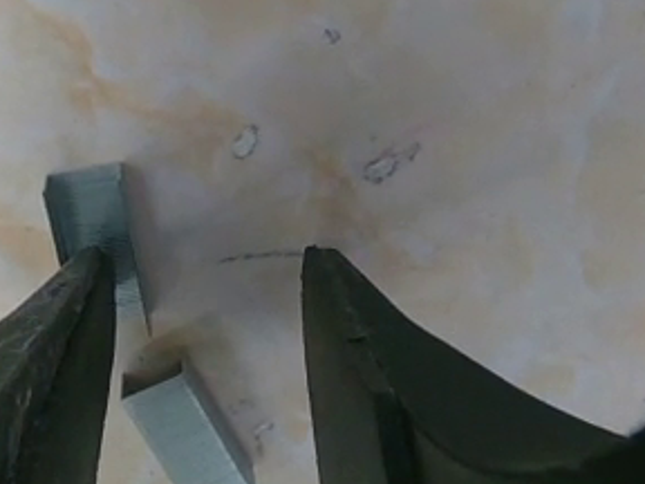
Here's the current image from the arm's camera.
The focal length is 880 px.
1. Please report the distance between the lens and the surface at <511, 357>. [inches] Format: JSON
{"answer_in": 6.9}
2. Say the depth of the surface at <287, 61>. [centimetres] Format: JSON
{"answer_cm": 14.1}
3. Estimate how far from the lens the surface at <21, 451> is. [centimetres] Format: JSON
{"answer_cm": 7.8}
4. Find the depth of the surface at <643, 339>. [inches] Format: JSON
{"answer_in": 7.1}
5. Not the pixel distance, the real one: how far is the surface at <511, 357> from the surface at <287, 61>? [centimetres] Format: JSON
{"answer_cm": 7.4}
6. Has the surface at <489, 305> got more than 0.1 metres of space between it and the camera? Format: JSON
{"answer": true}
